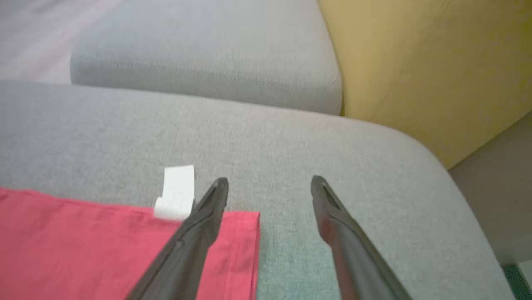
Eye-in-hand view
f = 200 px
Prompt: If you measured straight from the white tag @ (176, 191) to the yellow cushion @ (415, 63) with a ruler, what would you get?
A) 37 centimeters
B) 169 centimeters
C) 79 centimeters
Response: A)

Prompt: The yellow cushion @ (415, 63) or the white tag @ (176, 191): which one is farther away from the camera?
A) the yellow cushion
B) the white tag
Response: A)

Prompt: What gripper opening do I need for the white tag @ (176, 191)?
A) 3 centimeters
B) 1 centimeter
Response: A)

